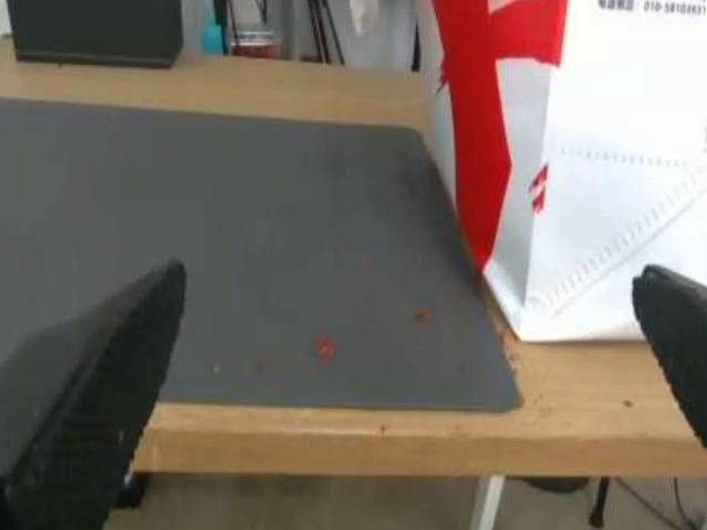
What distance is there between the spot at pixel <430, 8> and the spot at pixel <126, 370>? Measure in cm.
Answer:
Approximately 32.3 cm
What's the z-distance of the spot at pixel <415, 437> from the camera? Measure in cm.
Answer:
Approximately 26.4 cm
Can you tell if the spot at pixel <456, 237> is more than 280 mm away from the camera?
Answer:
Yes
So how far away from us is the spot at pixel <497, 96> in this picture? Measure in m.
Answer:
Approximately 0.314 m
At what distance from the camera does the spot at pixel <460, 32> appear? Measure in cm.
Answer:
Approximately 33.4 cm
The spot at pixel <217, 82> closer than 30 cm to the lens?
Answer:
No
